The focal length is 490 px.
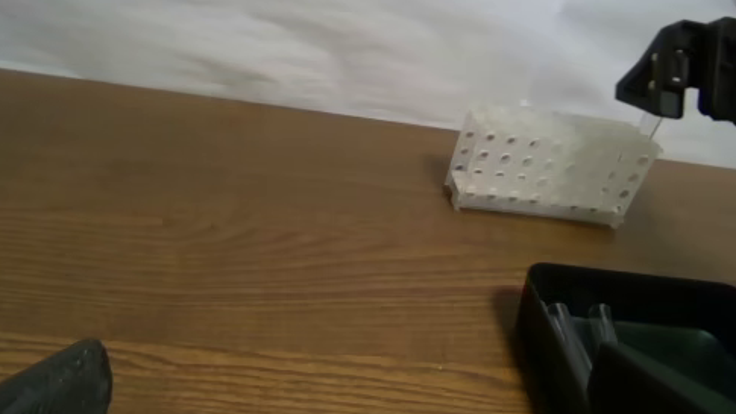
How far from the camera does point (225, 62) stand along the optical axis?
58.2 centimetres

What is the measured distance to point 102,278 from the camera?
32.3 cm

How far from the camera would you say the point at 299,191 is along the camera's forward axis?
1.500ft

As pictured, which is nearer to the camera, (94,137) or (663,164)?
(94,137)

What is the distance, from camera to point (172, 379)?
273 millimetres

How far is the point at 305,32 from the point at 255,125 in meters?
0.125

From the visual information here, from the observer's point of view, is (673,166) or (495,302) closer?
(495,302)

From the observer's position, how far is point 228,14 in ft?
1.803

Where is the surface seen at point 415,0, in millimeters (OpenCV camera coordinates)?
(54, -238, 559)

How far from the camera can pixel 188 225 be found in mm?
386

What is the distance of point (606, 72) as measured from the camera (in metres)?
0.626

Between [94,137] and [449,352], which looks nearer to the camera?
[449,352]

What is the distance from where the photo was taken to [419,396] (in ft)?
0.977

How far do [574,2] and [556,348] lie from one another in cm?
44.3

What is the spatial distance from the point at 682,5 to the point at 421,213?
1.387 feet

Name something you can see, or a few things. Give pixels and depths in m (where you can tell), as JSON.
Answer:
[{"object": "tray", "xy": [660, 355]}, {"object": "thin tube", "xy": [653, 131]}, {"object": "rack", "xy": [548, 164], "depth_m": 0.470}]

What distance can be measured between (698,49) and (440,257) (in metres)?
0.240

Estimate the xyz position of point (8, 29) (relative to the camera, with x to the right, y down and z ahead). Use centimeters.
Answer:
(-41.5, -20.4, 53.7)
